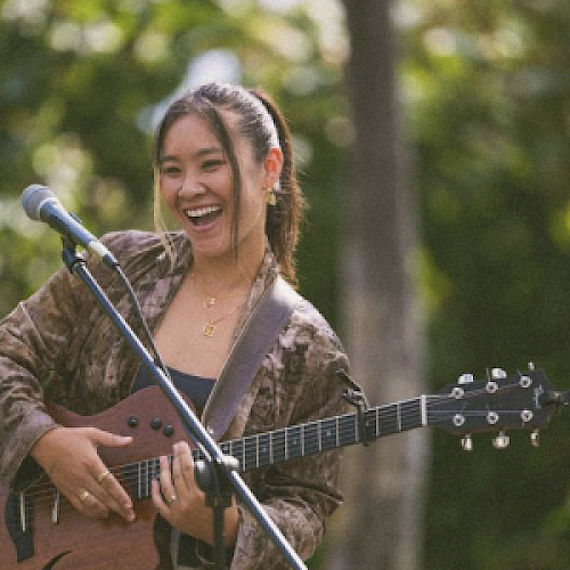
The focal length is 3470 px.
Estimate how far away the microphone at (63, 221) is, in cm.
839.8
